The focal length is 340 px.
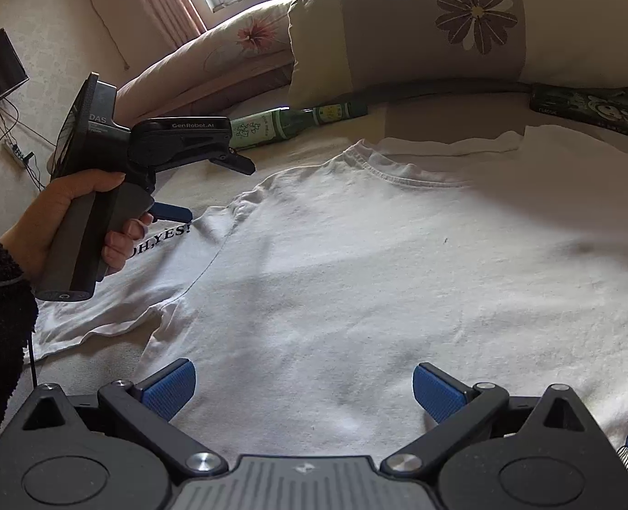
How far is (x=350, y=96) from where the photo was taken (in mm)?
448

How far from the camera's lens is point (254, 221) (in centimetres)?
32.7

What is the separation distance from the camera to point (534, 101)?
310 mm

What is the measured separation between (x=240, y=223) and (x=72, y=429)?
287 mm

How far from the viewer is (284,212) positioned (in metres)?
0.32

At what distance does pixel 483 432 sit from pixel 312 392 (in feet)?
0.39

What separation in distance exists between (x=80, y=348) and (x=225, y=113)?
60.7 centimetres

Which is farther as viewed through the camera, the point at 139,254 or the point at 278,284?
the point at 139,254

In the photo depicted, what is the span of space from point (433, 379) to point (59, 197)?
25.6cm

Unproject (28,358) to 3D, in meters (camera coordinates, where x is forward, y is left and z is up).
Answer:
(0.300, 0.359, -0.120)

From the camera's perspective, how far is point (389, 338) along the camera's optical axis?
0.18 metres

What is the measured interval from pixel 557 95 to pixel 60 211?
0.52m

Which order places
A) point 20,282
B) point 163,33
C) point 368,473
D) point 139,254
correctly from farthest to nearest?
point 163,33 > point 139,254 > point 20,282 > point 368,473

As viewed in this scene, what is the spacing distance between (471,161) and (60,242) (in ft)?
1.09

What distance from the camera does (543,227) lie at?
0.19m

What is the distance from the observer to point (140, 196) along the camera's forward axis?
25.9 centimetres

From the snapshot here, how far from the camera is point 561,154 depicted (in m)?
0.24

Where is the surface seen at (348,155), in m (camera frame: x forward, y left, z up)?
(0.346, -0.036, 0.105)

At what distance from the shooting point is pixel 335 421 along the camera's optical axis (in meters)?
0.16

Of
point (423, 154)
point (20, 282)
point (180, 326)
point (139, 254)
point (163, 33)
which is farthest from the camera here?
point (163, 33)

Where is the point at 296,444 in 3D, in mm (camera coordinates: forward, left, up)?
(154, 9, -96)

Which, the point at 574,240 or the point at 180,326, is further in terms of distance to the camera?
the point at 180,326

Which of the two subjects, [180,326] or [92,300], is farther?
[92,300]
